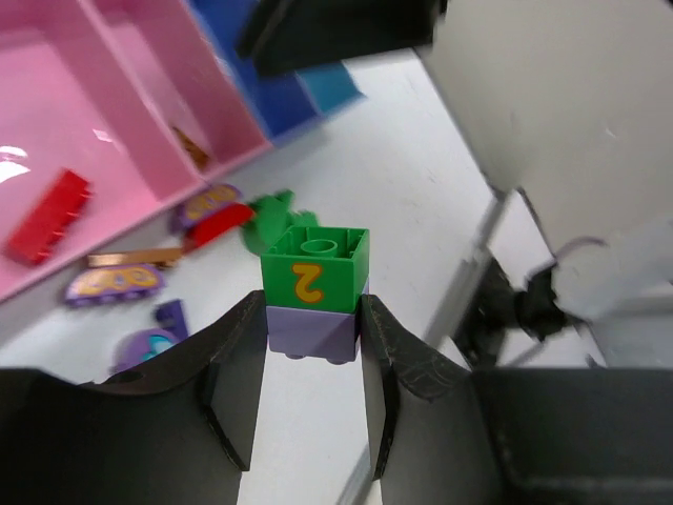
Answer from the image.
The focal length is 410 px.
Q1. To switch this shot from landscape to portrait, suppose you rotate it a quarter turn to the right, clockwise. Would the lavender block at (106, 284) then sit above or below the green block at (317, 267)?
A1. Above.

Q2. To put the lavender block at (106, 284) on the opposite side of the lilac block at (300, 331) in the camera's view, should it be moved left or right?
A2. Right.

